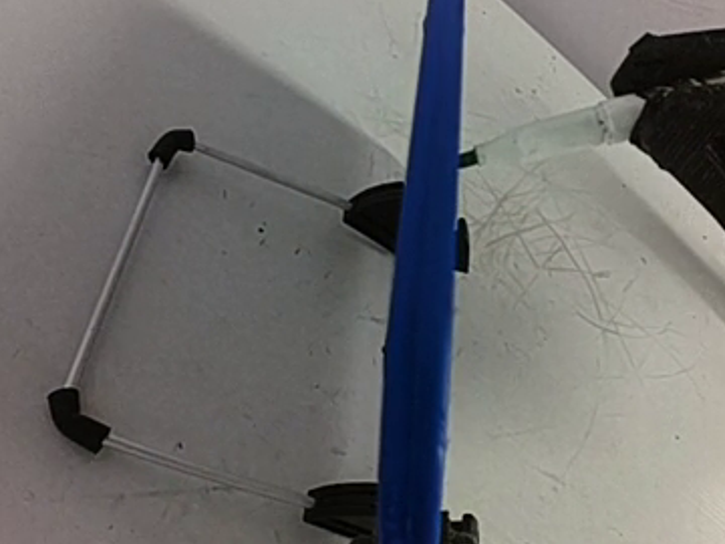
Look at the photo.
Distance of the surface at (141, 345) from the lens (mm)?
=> Approx. 262 mm.
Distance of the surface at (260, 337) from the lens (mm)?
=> Approx. 296 mm.
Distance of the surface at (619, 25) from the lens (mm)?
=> Approx. 665 mm.
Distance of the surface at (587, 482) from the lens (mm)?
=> Approx. 349 mm.
